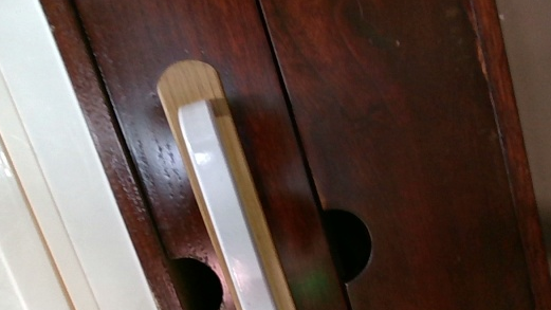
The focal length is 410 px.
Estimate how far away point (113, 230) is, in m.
0.205
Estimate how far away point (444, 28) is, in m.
0.200
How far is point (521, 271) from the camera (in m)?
0.225
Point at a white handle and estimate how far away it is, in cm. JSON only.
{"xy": [197, 117], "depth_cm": 16.9}
